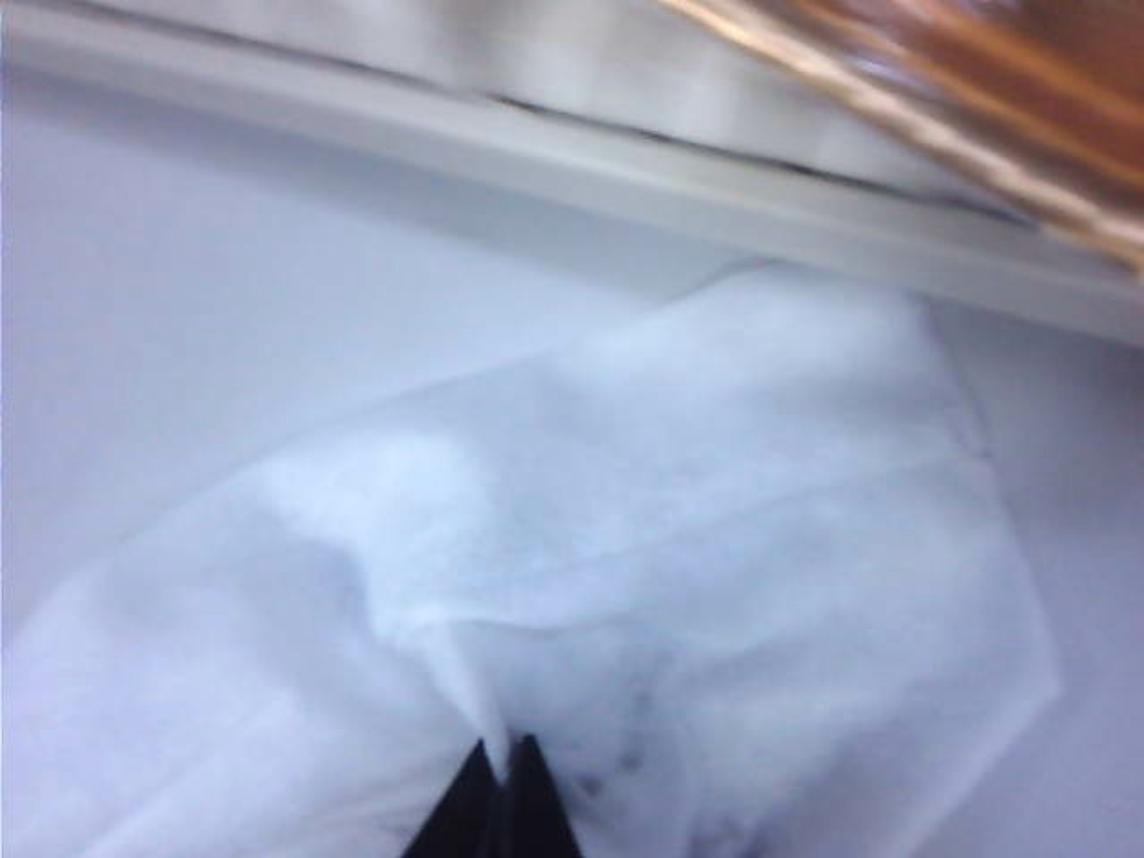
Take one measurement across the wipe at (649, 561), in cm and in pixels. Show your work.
True size ≈ 15.1 cm
Endpoints: (92, 561), (1023, 561)
Apparent size = 1023 − 92 = 931 px
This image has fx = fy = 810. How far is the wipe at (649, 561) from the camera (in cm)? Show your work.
Depth = focal length × true size / apparent size = 810 × 15.1 / 931 = 13.1 cm
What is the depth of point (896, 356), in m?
0.128
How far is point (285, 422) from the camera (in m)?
0.144
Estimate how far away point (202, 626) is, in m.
0.134
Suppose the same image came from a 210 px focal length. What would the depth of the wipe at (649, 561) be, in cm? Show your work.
Depth = focal length × true size / apparent size = 210 × 15.1 / 931 = 3.4 cm
